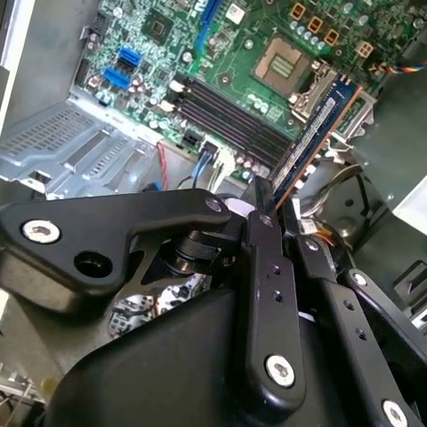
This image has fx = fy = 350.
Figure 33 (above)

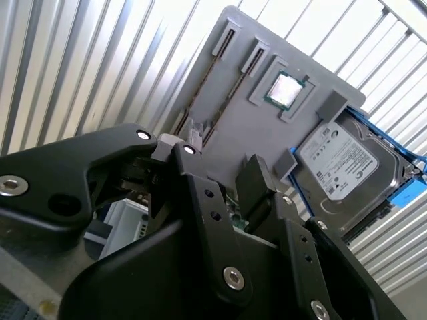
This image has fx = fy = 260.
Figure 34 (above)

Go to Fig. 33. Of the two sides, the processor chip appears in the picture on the right.
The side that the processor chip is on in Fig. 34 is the right.
